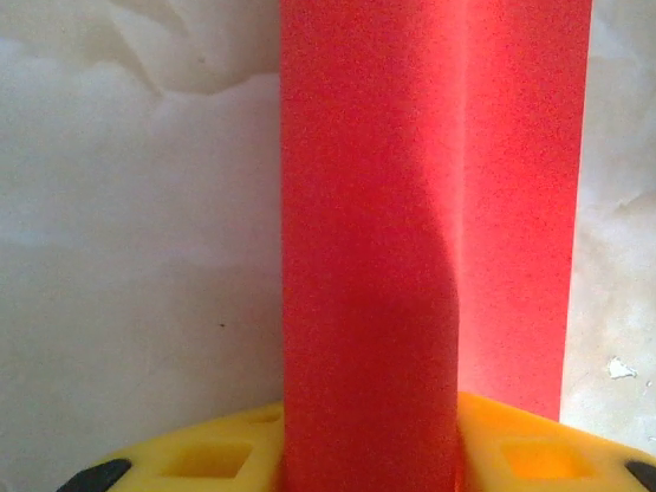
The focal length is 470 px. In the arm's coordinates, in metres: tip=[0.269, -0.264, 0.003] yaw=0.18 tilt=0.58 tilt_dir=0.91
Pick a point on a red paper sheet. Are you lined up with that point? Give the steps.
Red paper sheet: at (410, 75)
Going straight down, the gripper lands at: (374, 413)
Offset right in the picture ≈ -0.011 m (measured parallel to the ground, though from here the point appears right of the landing spot)
Offset up in the picture ≈ 0.057 m
Picture right, in the arm's axes = (cos(yaw), sin(yaw)) = (cos(0.18), sin(0.18)) = (0.984, 0.179)
Picture up, in the arm's axes = (-sin(yaw), cos(yaw)) = (-0.179, 0.984)
Move = offset right × picture right + offset up × picture up = -0.011 × (0.984, 0.179) + 0.057 × (-0.179, 0.984) = (-0.021, 0.054) m
New position = tip + move = (0.269, -0.264) + (-0.021, 0.054) = (0.248, -0.210) m
Distance to move = √((-0.021)² + 0.054²) = 0.058 m
Lined up (within 0.02 m)? 0.058 ≥ 0.02, so no
